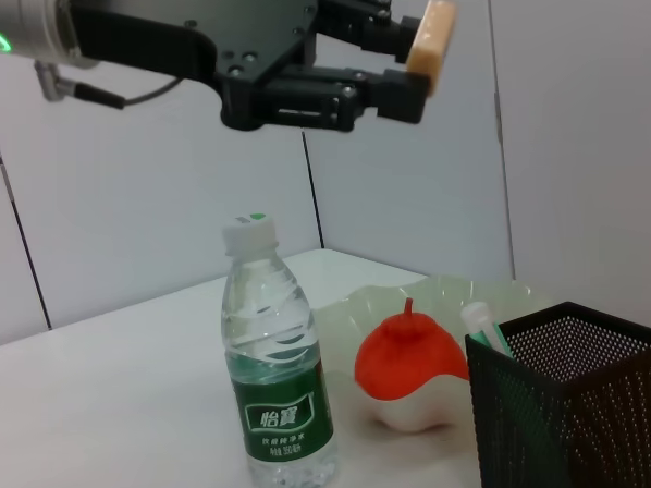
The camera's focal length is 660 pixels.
Q: What's the 3D distance the orange at 409,352 to pixel 645,177? (Unit: inches) No need to be exact. Number only.
A: 9
Q: Camera-to-orange at 409,352 range? (Unit: inches) No need to be exact. Number only.
A: 18
Q: Does pixel 174,371 or pixel 266,254 sit farther from the camera?
A: pixel 174,371
